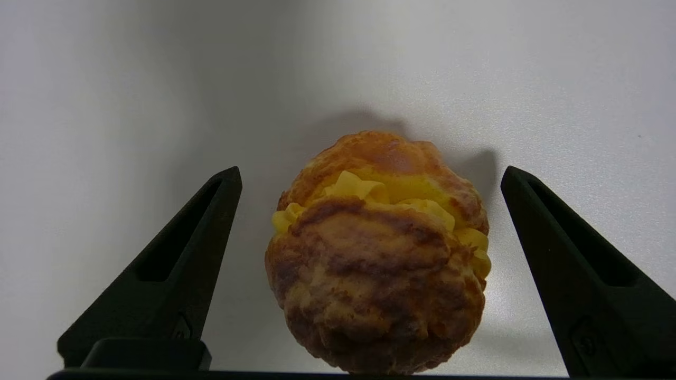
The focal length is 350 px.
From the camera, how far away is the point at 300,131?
0.482 feet

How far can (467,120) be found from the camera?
0.474 feet

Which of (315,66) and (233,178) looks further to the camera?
(315,66)

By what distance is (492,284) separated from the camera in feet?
0.506

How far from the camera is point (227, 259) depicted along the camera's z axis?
0.155m

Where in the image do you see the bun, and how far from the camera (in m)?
[377,254], 0.084 m

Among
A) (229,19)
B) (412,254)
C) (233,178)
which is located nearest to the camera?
(412,254)

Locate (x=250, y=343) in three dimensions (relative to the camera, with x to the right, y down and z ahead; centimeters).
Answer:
(-4.3, 7.0, 16.1)

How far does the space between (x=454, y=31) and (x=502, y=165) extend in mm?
59

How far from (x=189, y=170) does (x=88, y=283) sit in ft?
0.242

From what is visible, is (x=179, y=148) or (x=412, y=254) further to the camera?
(x=179, y=148)

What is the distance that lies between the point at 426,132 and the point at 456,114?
0.014 metres

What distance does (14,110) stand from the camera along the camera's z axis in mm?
149

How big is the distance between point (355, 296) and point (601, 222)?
5.11 inches

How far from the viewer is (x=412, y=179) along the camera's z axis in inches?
3.90

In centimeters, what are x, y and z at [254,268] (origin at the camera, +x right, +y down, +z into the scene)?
(-3.9, 3.4, 15.6)

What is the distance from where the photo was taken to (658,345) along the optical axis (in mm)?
66

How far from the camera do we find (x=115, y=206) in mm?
154
